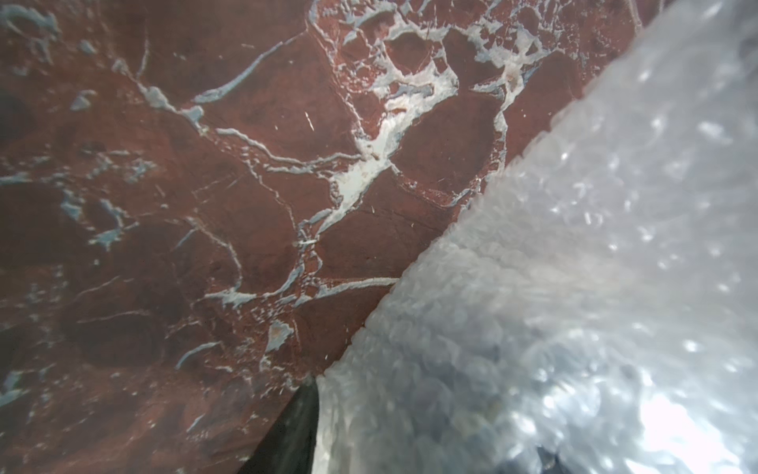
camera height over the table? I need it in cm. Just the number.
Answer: 13.1
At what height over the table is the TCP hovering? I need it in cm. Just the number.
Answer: 3.9
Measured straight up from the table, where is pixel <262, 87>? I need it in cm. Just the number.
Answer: 0.0
